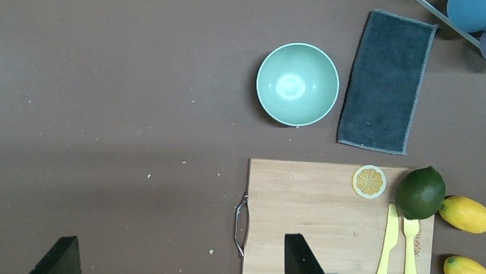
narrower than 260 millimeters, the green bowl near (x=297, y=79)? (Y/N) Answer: Y
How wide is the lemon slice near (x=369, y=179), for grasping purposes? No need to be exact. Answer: around 58 millimeters
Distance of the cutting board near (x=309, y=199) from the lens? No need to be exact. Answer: around 602 millimeters
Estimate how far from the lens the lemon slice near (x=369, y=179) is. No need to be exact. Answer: around 600 millimeters
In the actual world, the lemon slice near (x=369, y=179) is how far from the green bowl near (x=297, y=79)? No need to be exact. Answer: around 214 millimeters
